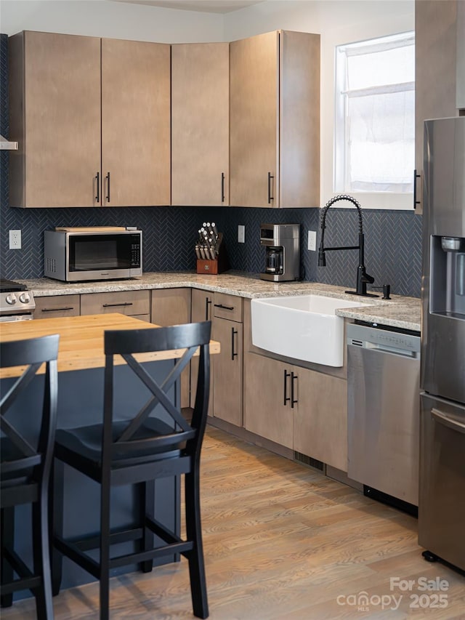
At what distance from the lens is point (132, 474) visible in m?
2.49

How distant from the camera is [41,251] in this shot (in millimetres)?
5168

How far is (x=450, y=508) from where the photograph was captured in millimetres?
3061

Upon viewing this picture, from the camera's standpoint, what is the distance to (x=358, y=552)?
3279mm

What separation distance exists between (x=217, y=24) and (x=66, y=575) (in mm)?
4034

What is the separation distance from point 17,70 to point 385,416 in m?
2.95

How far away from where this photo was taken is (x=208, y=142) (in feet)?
16.9

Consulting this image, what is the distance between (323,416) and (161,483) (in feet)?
3.87

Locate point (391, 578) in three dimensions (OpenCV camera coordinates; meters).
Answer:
(0.60, 1.02, 3.06)

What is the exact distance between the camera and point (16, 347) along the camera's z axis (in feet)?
7.36

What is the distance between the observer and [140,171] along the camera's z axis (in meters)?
5.09

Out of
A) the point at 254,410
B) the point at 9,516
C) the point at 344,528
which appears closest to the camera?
the point at 9,516

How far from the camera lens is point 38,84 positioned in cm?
471

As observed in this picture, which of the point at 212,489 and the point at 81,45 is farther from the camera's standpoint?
the point at 81,45

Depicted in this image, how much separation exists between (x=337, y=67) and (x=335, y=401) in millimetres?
2036

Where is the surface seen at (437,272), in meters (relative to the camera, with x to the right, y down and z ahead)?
(0.80, -0.15, 3.13)

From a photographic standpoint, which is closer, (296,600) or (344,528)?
(296,600)

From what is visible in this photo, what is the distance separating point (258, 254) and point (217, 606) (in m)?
2.98

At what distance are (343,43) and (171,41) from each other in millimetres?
1364

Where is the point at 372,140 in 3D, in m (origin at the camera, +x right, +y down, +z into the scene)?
(0.79, -0.96, 4.57)

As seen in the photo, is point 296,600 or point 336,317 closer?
point 296,600

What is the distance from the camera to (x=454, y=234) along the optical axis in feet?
9.78

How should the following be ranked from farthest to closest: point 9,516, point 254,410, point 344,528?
point 254,410 > point 344,528 > point 9,516
